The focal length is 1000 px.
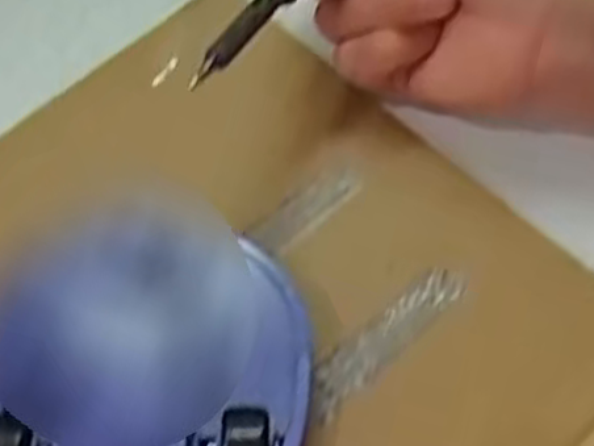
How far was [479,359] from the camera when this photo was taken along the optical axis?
0.318 m

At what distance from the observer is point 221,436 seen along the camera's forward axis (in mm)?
296

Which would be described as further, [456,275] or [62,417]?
[456,275]

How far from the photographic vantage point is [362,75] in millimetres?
354

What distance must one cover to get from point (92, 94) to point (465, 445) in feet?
0.619

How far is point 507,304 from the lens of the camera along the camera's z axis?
0.331 m

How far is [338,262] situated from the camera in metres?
0.340

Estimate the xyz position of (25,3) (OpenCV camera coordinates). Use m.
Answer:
(-0.112, -0.090, 0.418)

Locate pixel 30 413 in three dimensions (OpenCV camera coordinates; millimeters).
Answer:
(-81, 58, 302)

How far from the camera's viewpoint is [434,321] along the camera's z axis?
12.88 inches

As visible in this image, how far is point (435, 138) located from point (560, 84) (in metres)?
0.052

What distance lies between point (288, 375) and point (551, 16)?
0.470 ft

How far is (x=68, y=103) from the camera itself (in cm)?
37.7

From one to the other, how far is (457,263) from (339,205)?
0.150 feet

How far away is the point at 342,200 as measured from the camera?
35.2 centimetres

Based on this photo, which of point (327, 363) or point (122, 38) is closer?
point (327, 363)

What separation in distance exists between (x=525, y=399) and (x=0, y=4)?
0.265 meters

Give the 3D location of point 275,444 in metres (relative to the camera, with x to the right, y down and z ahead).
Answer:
(-0.006, 0.065, 0.294)

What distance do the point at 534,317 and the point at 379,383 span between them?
0.186 feet

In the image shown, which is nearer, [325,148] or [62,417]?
[62,417]

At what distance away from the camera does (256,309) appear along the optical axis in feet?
1.027

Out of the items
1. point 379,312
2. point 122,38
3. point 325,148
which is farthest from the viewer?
point 122,38

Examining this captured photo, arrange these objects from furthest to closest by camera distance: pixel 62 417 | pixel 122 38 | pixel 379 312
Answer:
pixel 122 38
pixel 379 312
pixel 62 417
